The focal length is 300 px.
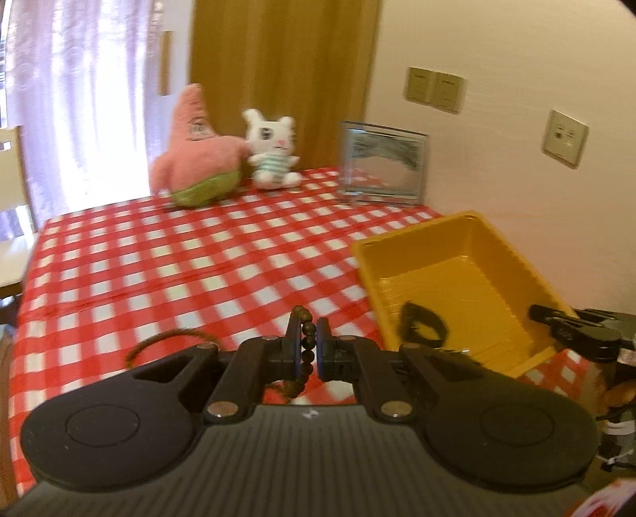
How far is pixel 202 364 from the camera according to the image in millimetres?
77

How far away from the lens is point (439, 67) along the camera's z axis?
0.56 meters

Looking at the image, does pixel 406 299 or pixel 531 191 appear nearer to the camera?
pixel 406 299

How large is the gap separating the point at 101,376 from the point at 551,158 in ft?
2.53

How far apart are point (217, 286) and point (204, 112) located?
1.207 feet

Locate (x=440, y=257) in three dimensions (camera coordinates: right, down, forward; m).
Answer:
(0.203, 0.010, 0.434)

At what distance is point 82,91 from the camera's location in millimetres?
895

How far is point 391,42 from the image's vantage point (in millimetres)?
643

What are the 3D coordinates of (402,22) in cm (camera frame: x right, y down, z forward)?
(24.3, -60.7, 58.8)

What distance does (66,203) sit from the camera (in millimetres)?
1096

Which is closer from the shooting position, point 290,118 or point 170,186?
point 170,186

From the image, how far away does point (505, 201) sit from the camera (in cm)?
52.4

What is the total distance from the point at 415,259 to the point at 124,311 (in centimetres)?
41.8

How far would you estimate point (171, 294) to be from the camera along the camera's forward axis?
0.36 meters

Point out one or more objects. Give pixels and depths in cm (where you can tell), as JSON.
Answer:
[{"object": "white chair", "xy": [10, 207]}, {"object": "pink starfish plush", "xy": [195, 163], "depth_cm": 50.1}, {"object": "white bunny plush", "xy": [272, 149], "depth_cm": 61.3}, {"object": "brown bead necklace", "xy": [307, 350]}]

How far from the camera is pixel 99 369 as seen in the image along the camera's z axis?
0.804 ft

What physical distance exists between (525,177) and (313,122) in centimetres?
53.7
